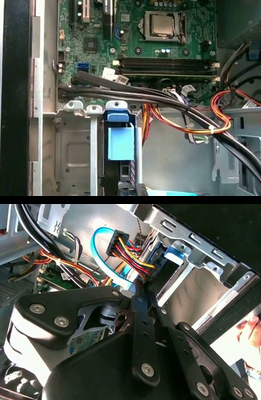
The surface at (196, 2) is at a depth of 0.341 metres.
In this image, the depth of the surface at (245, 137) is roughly 0.266 metres.
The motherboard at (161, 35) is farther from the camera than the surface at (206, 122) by 0.077 metres.
